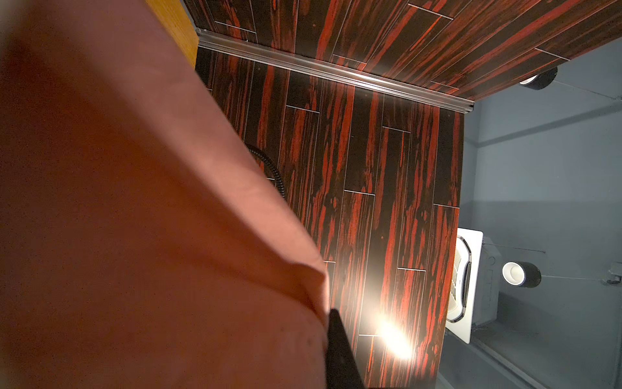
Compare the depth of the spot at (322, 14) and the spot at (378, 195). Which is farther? The spot at (378, 195).
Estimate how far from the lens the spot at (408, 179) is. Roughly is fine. 31 in.
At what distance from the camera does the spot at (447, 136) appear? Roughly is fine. 32 in.
